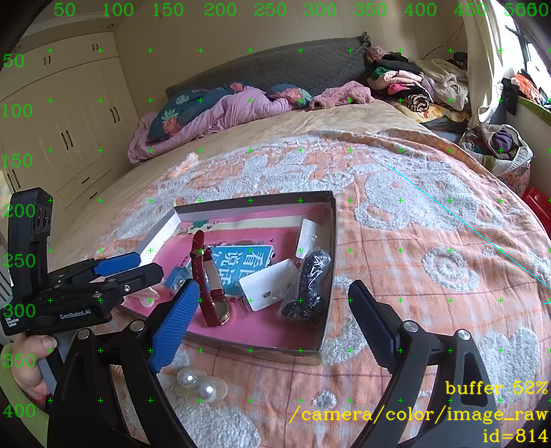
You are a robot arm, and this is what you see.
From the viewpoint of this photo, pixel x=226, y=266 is 269 millimetres away.
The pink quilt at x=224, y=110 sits 1287 millimetres from the camera.
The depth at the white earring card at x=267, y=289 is 213 millimetres.
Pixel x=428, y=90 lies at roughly 923 millimetres from the camera.
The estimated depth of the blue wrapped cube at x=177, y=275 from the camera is 216 millimetres.
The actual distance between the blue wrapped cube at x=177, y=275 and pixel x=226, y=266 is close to 70 millimetres.
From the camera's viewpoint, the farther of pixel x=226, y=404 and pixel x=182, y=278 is pixel x=182, y=278.
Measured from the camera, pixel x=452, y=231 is 209 millimetres away.
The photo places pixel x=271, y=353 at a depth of 144 millimetres.
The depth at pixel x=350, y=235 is 262 millimetres.
